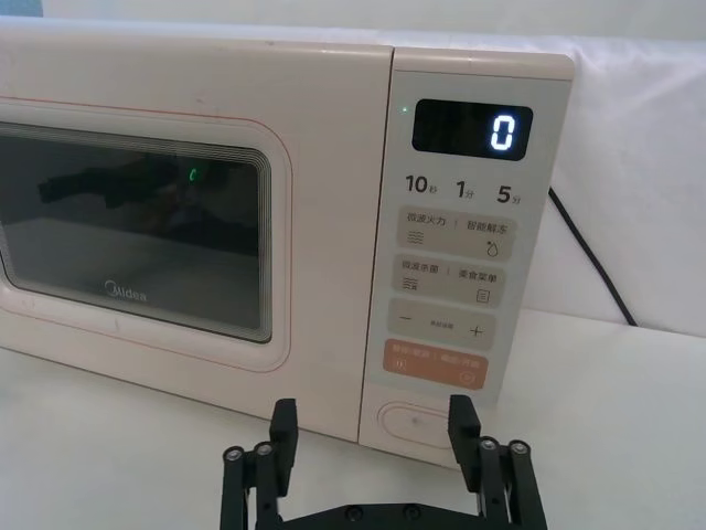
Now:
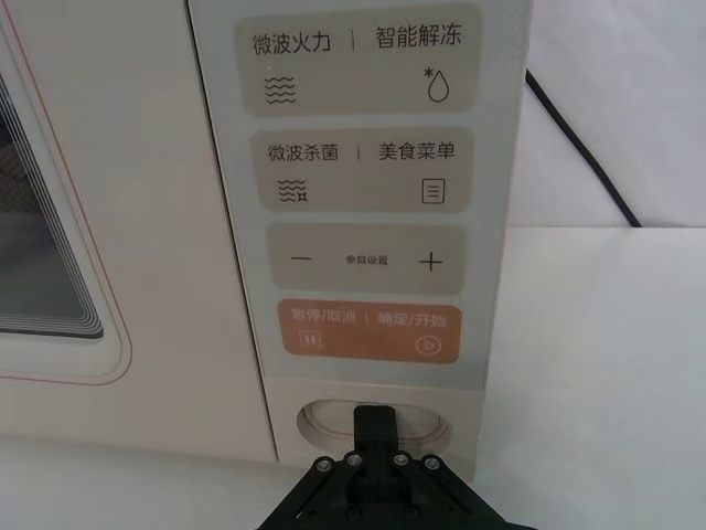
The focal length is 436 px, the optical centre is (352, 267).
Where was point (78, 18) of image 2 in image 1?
[324, 189]
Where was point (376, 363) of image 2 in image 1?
[434, 384]
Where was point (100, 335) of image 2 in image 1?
[266, 342]
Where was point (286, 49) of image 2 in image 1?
[423, 221]
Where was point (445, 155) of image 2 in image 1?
[491, 280]
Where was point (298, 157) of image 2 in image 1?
[417, 268]
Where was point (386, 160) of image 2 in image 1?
[462, 277]
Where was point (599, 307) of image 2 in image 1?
[588, 382]
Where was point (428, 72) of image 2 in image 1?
[489, 242]
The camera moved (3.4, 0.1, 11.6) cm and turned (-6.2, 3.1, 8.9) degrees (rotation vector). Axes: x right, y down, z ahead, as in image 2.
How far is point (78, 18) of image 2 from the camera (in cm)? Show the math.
Match in image 1: (324, 189)
Lens distortion: small
With the camera's turn undone = (324, 189) rotated by (6.2, -3.1, -8.9) degrees = (283, 146)
Disparity in x = 283 - 78 = 205 px
Pixels from centre = 283 - 352 = -69 px
Depth = (focal length * move right - pixels from centre * move ahead) / disparity = (436 * 3.4 - (-69) * 11.6) / 205 = (1482.4 - (-800.4)) / 205 = 2282.8 / 205 = 11.1 cm
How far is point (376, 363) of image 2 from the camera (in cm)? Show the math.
Match in image 1: (434, 384)
Lens distortion: small
With the camera's turn undone = (434, 384) rotated by (6.2, -3.1, -8.9) degrees = (421, 322)
Disparity in x = 421 - 376 = 45 px
Pixels from centre = 421 - 352 = 69 px
Depth = (focal length * move right - pixels from centre * move ahead) / disparity = (436 * 3.4 - 69 * 11.6) / 45 = (1482.4 - 800.4) / 45 = 682 / 45 = 15.2 cm
